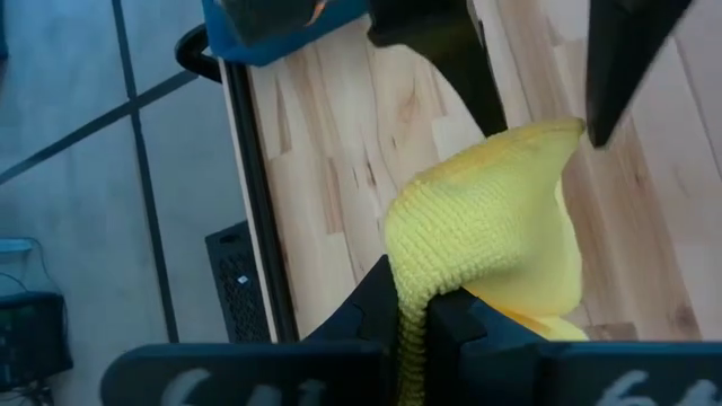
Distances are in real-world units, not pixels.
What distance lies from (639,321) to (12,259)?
322.4 cm

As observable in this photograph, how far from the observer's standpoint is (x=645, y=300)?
1.038ft

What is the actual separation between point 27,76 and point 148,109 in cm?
121.7

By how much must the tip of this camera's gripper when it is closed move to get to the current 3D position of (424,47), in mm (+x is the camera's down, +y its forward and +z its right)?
(-69, 4, 9)

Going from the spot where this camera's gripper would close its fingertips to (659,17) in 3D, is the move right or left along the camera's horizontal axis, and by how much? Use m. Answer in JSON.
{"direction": "right", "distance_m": 0.073}

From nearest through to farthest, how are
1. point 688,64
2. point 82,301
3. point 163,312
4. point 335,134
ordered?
1. point 688,64
2. point 335,134
3. point 163,312
4. point 82,301

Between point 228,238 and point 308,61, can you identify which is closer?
point 308,61

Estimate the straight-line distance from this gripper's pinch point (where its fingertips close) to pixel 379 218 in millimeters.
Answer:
311

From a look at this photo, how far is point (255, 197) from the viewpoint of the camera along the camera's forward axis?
0.476 meters

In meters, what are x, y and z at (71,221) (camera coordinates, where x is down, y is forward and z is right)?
(0.084, 2.096, -1.699)

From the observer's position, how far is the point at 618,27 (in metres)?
0.108

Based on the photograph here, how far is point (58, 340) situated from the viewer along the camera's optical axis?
2111mm

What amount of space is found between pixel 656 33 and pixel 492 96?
0.047m

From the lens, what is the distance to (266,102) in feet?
1.605

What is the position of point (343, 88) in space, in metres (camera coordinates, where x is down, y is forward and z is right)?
(-0.143, 0.441, -0.025)

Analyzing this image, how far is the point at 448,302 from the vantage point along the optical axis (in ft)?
0.239

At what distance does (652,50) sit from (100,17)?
2.633 metres

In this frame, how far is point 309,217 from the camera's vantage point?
46.0 cm

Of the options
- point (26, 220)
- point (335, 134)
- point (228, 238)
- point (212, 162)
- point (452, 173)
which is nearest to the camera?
point (452, 173)

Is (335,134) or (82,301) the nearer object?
(335,134)

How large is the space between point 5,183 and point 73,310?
1.085 metres

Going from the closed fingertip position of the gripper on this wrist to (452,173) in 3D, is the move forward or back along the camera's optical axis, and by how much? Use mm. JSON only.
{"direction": "back", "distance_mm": 19}

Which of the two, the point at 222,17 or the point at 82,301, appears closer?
the point at 222,17

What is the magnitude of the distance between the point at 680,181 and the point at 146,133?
2073 millimetres

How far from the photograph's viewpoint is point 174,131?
5.699ft

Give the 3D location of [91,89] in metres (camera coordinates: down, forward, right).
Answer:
(-0.659, 2.028, -1.529)

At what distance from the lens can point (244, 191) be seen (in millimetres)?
489
